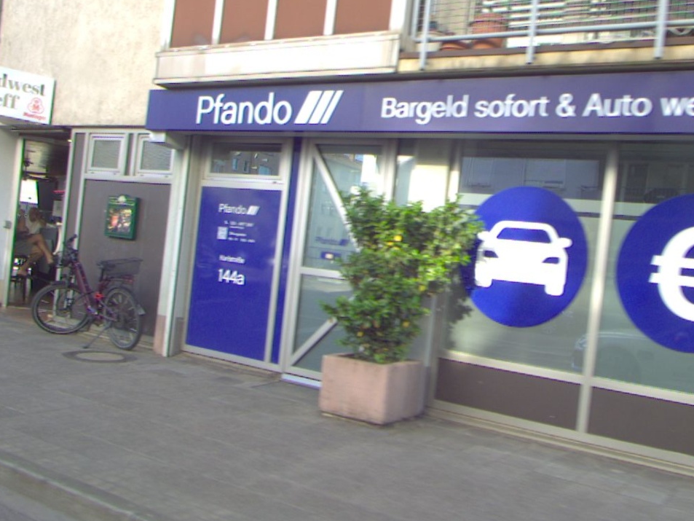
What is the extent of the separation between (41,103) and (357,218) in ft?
19.4

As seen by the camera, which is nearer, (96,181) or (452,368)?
(452,368)

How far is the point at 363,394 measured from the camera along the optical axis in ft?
19.5

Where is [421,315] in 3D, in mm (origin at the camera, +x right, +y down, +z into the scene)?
(634, 444, 6045)

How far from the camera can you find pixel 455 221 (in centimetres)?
607

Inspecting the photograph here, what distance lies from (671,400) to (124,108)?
23.3 ft

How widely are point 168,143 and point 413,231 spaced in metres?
3.38

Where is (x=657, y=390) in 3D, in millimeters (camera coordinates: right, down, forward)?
(2455, 987, 5519)

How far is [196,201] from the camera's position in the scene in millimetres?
8488

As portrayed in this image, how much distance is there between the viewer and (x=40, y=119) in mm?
9933

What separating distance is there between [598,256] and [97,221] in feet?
21.0

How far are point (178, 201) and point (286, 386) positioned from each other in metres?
2.62

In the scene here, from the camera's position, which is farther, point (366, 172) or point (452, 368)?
point (366, 172)

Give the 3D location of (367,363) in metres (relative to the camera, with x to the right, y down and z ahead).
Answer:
(0.19, 0.89, 6.45)

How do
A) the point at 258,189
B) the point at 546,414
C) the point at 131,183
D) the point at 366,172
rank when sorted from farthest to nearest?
1. the point at 131,183
2. the point at 258,189
3. the point at 366,172
4. the point at 546,414

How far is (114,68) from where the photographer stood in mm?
9352

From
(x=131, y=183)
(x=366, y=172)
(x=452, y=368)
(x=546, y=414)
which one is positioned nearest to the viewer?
(x=546, y=414)

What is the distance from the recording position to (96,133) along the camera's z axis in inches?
377

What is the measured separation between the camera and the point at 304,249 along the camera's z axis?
24.7 ft

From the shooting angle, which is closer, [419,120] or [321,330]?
[419,120]

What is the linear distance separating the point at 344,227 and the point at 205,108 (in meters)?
2.21

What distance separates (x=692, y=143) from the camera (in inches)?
217

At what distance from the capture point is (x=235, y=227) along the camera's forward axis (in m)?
8.12
